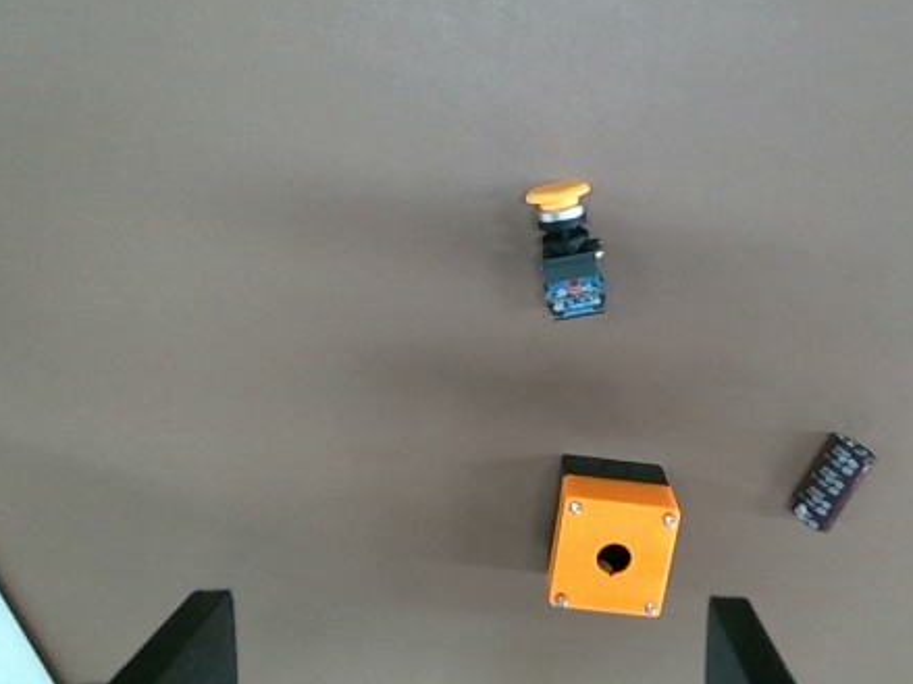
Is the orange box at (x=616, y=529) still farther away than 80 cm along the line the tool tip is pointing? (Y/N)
N
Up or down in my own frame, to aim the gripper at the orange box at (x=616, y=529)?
down
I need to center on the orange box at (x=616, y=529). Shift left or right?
right
